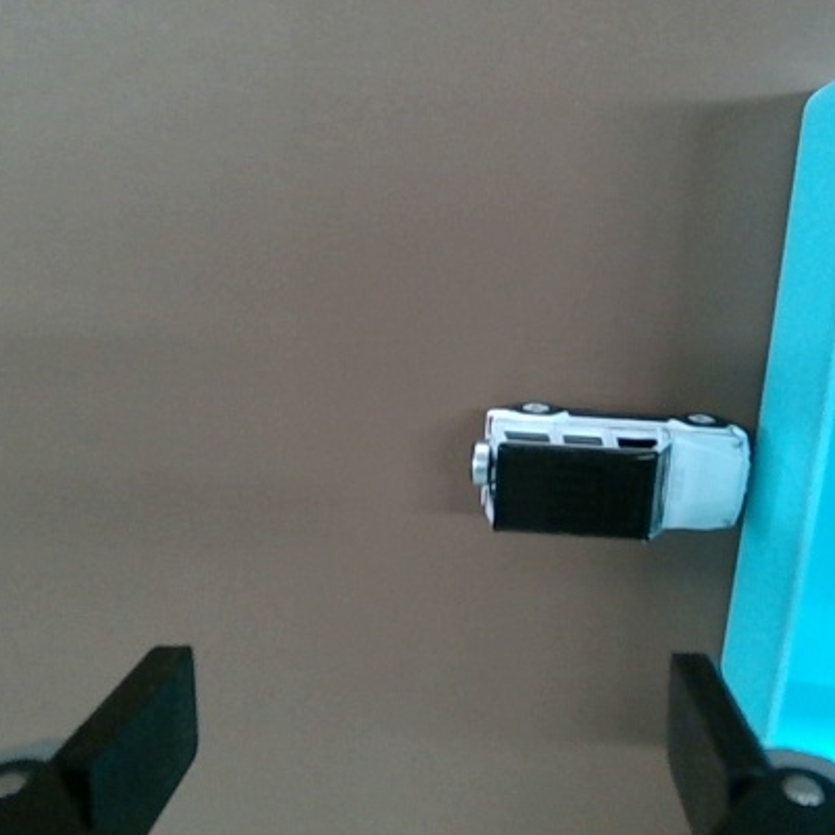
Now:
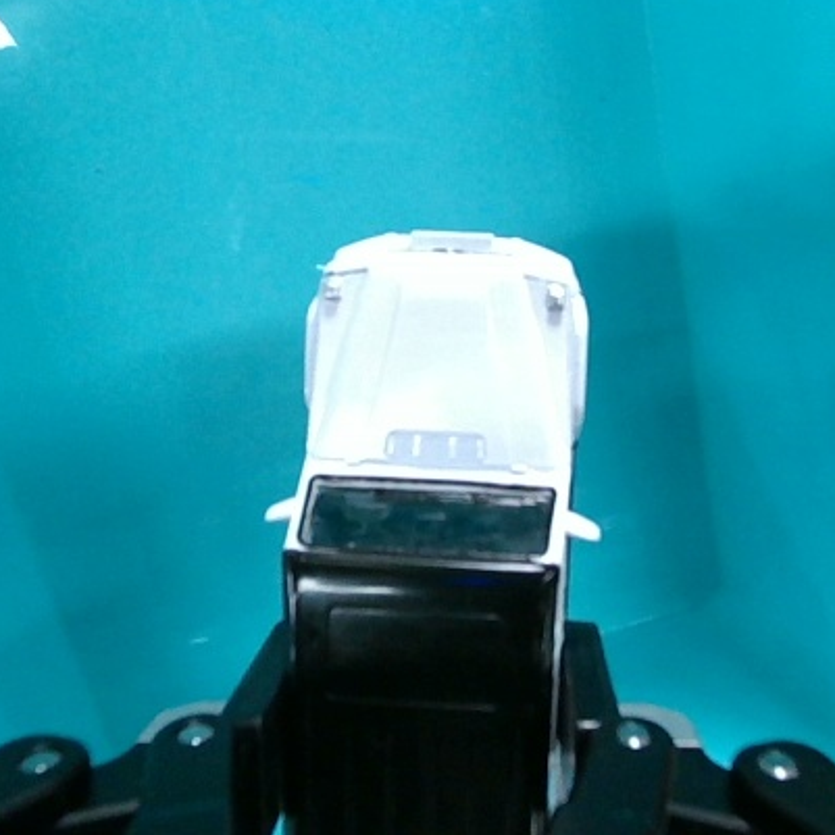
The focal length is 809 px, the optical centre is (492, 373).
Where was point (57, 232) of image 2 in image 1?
out of view
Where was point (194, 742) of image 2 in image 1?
on the gripper
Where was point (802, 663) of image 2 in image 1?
out of view
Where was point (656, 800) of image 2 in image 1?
on the gripper
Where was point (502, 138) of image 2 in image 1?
out of view
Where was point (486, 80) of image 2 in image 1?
out of view
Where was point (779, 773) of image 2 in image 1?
on the gripper
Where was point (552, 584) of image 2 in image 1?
moved
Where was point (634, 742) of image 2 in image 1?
on the gripper
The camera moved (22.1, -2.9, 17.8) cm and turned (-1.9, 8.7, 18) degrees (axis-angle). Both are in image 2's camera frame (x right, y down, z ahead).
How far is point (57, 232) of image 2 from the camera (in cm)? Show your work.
In image 1: out of view, so can't triangulate
Estimated depth ~ 22.6 cm
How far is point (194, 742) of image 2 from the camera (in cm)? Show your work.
In image 1: it moves with the camera, so can't triangulate
Estimated depth ~ 11.4 cm
